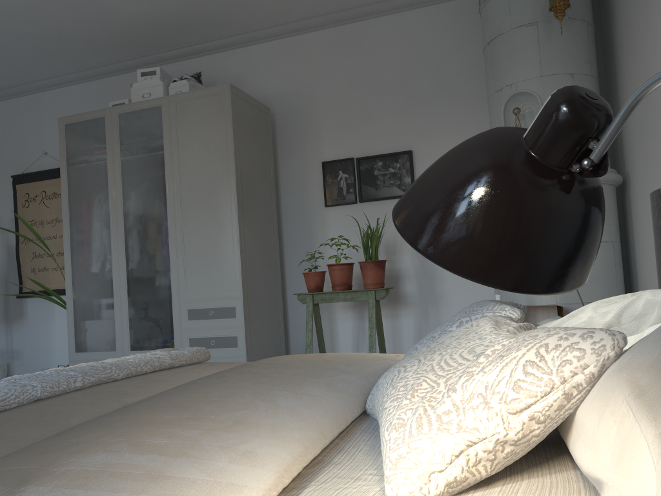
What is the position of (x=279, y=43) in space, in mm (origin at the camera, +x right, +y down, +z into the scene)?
(-394, -1671, 4453)

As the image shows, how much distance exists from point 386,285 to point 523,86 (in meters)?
1.64

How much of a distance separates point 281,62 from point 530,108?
2040 mm

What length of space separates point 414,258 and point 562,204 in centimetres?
373

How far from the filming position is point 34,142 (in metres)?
5.25

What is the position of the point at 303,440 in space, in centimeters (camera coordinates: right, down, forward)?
(-4, 29, 93)

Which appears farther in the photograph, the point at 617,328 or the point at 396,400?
the point at 617,328

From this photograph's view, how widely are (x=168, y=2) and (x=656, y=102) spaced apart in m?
3.10

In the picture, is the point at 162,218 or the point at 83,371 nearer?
the point at 83,371

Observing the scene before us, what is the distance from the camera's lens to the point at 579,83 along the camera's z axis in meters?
3.12

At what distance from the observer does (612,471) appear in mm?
595

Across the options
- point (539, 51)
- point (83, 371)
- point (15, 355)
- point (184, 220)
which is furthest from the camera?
point (15, 355)

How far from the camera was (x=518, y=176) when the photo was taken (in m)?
0.37

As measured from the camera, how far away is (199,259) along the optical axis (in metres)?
3.80

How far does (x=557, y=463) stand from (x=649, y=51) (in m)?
2.27

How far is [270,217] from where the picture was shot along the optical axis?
4.18m

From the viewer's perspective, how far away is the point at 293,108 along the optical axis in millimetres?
4404

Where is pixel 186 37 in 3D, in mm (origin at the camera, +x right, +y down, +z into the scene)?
(-1126, -1726, 4465)

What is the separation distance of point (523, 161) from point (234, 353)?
347 cm

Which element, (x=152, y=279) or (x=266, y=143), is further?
(x=152, y=279)

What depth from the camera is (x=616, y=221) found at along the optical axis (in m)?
3.14

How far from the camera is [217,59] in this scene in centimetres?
463

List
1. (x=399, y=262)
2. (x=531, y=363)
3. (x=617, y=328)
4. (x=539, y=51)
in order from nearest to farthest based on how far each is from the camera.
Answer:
(x=531, y=363) < (x=617, y=328) < (x=539, y=51) < (x=399, y=262)
